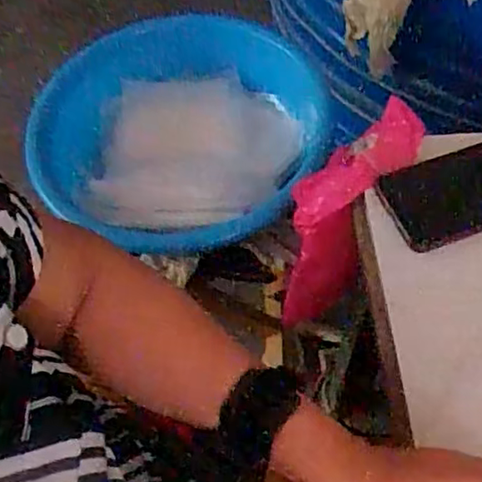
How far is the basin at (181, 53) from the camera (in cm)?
76.0
